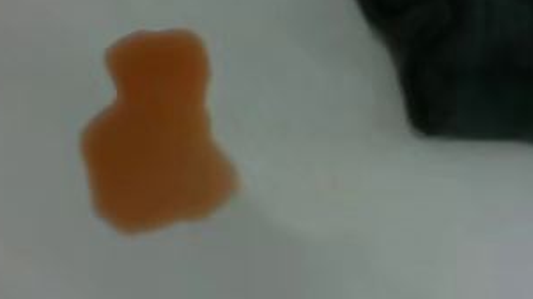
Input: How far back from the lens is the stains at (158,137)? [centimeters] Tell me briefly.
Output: Along the camera's viewing axis, the stains at (158,137) is 29.1 centimeters out.
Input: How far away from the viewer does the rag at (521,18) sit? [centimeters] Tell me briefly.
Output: The rag at (521,18) lies at roughly 32.3 centimeters from the camera.
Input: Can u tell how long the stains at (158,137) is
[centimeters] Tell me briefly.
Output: The longest side of the stains at (158,137) is approximately 5.5 centimeters.
